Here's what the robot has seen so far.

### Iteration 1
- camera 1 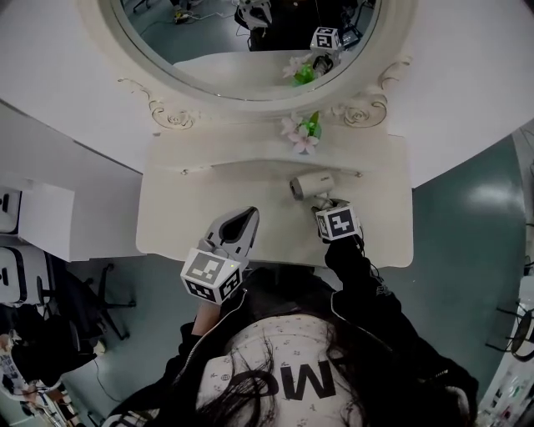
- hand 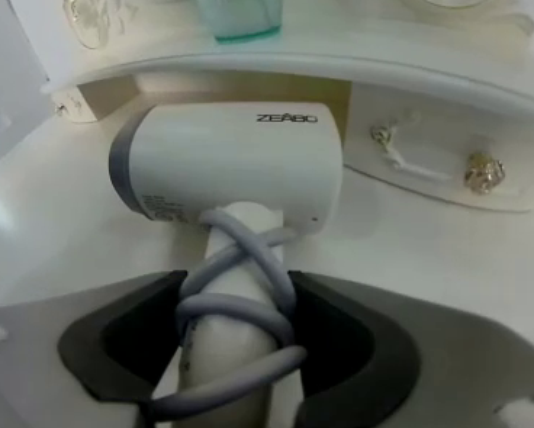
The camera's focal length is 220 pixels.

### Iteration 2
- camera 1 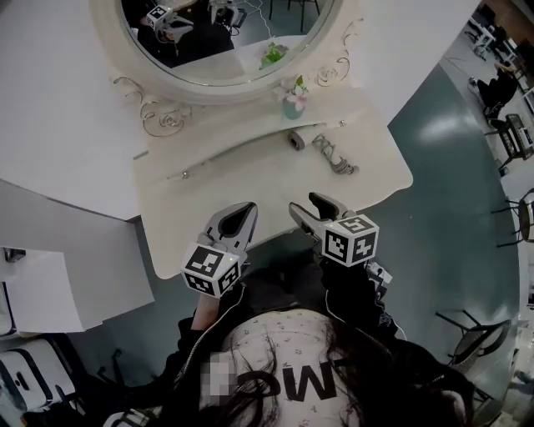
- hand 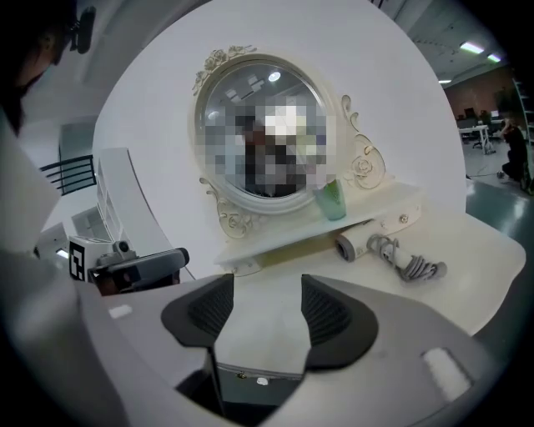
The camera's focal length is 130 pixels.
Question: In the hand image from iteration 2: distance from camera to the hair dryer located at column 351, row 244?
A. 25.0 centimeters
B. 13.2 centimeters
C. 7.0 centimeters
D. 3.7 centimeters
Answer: A

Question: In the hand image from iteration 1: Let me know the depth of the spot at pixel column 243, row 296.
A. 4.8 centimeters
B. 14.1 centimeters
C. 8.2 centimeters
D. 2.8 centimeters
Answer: C

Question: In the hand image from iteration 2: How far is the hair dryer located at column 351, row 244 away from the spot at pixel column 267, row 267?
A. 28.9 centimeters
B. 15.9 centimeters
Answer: A

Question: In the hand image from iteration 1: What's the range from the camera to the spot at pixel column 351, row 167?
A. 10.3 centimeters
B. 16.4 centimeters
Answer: B

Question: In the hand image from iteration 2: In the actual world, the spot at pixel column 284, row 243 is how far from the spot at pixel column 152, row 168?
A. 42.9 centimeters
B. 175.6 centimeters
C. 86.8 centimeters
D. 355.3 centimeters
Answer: C

